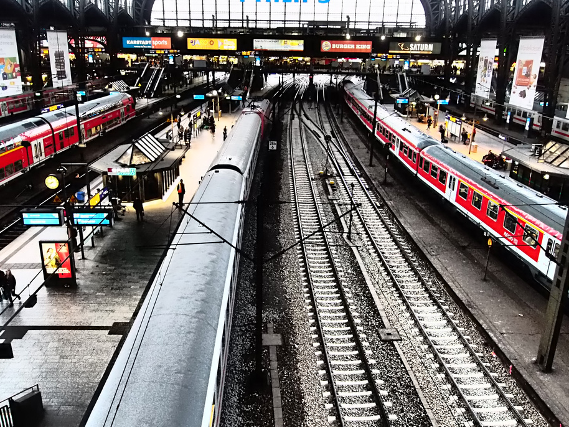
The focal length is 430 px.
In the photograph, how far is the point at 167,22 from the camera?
65182 millimetres

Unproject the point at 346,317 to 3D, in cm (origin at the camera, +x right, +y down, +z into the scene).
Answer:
(170, 283, 1217)

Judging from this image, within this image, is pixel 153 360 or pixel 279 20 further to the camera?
pixel 279 20

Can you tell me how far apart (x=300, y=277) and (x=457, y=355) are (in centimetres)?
522

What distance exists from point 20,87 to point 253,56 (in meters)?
27.7

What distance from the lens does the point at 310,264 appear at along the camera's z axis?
15.1 m

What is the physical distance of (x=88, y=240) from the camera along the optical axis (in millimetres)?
16844

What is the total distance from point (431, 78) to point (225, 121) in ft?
110

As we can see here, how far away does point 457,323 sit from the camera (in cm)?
1199

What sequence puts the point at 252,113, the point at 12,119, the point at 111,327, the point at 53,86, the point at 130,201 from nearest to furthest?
the point at 111,327, the point at 130,201, the point at 252,113, the point at 12,119, the point at 53,86

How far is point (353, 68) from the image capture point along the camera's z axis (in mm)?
57616

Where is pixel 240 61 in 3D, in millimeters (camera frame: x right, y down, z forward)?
(-5297, -18403, 50992)

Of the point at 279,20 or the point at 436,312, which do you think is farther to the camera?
the point at 279,20

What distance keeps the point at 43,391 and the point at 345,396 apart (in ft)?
21.1

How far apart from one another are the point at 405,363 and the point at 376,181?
15.9 metres

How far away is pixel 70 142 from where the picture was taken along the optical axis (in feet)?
91.8

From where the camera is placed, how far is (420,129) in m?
34.4

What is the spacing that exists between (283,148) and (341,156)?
465cm

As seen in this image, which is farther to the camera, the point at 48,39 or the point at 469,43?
the point at 469,43

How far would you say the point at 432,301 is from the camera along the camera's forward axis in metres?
13.0

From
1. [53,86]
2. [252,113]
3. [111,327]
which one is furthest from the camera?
[53,86]

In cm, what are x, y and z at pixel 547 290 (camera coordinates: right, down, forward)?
(804, 231, 1362)

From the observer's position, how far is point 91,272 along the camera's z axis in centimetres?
1456
